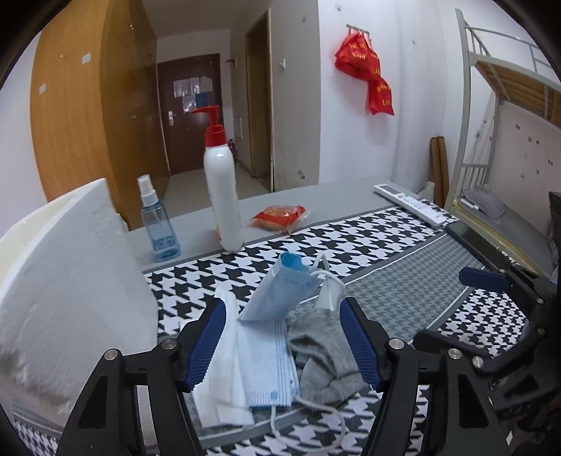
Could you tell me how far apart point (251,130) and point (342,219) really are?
249 cm
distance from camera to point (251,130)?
240 cm
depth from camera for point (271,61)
141 cm
